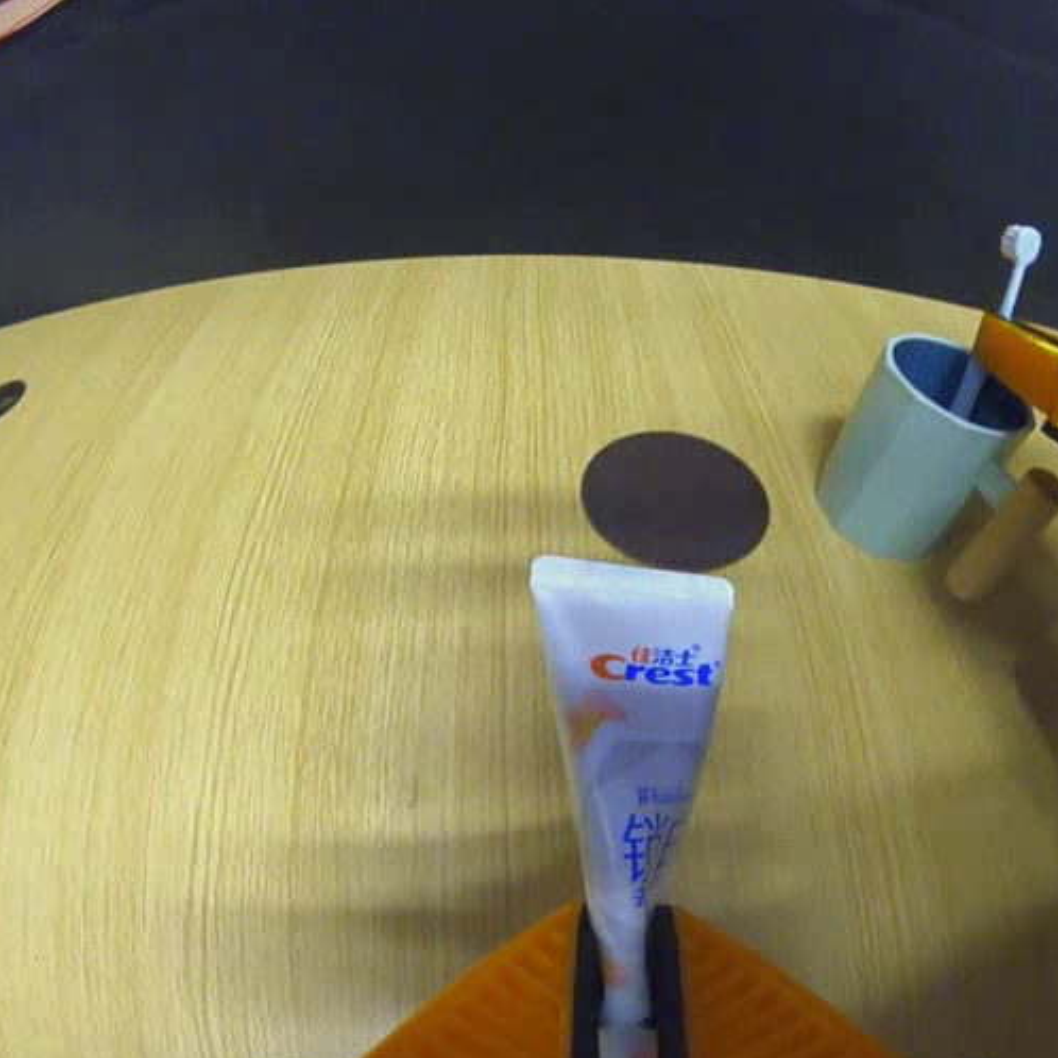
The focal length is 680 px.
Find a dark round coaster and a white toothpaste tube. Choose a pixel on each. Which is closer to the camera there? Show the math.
Dark round coaster: at (674, 500), depth ≈ 34.5 cm
White toothpaste tube: at (634, 695), depth ≈ 11.7 cm
Comparison: 11.7 < 34.5
Answer: white toothpaste tube
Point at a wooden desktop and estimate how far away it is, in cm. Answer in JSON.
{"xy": [181, 695], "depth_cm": 25.0}
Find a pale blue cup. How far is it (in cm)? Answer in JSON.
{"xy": [906, 462], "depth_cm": 30.1}
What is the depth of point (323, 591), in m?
0.29
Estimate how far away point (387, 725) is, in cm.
25.9
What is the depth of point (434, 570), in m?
0.30
